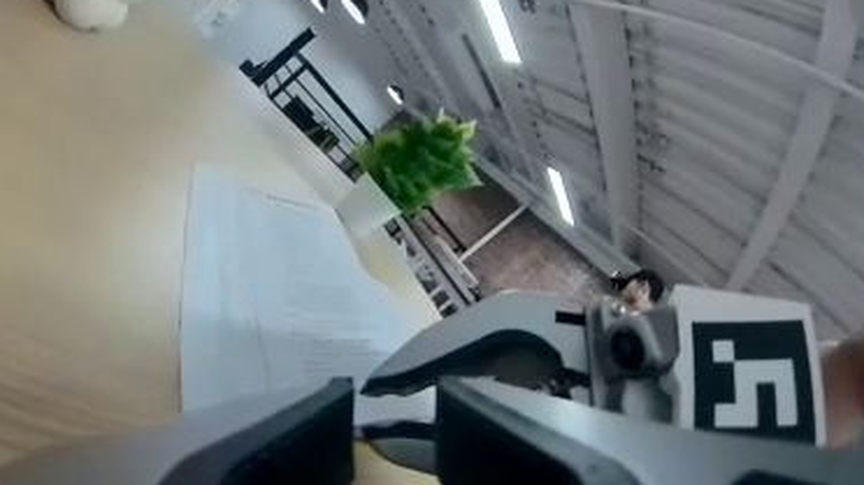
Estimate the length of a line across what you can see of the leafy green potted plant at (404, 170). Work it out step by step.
Physical span ≈ 24.3 cm
Endpoints: (344, 199), (465, 143)
Apparent span = √((465 − 344)² + (199 − 143)²) = 133 px
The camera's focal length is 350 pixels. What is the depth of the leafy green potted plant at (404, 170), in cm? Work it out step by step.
Depth = focal length × physical span / apparent span = 350 × 24.3 / 133 = 63.9 cm
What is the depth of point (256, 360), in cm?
18.1
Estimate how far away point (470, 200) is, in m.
4.65
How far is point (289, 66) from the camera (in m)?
4.03
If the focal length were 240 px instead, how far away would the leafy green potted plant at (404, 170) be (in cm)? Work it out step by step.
Depth = focal length × physical span / apparent span = 240 × 24.3 / 133 = 43.8 cm
